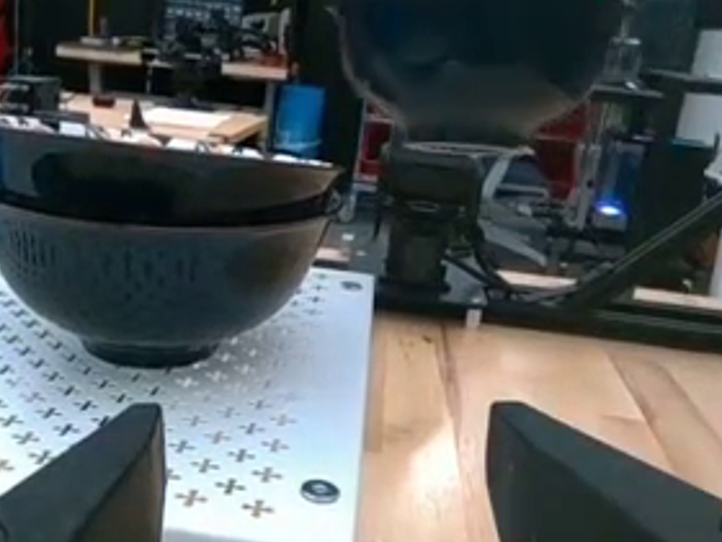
Camera-wise, the point at <65, 215> or the point at <447, 352>, which is closer?
A: the point at <65, 215>
B: the point at <447, 352>
A

Camera-wise, the point at <625, 99> or the point at <434, 429>, which is closer?
A: the point at <434, 429>
B: the point at <625, 99>
A

Camera-wise, the point at <689, 323> or the point at <542, 535>, which is closer?
A: the point at <689, 323>
B: the point at <542, 535>
B

depth from camera for the point at <117, 468>
A: 8.1cm
B: 5.0cm
A

